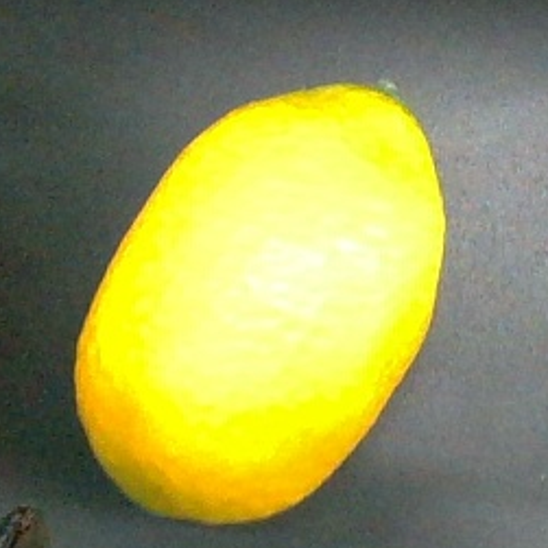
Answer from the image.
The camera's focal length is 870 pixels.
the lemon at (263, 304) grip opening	0.051 metres
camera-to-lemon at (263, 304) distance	0.130 metres
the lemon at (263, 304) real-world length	0.082 metres
